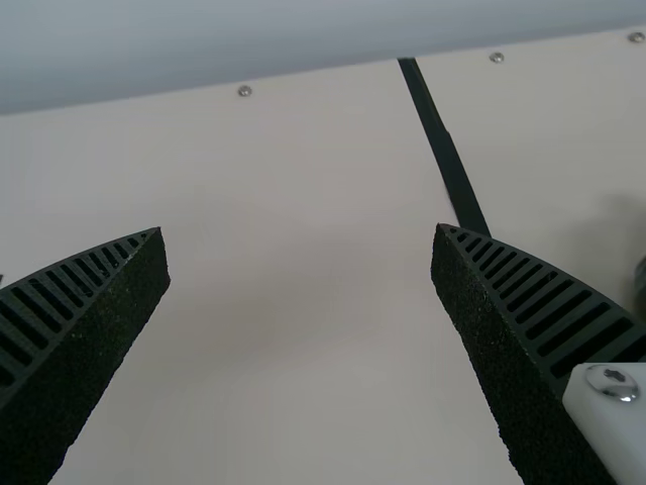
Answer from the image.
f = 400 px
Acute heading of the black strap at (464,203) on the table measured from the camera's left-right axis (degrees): 82 deg
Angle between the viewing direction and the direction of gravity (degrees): 32 deg
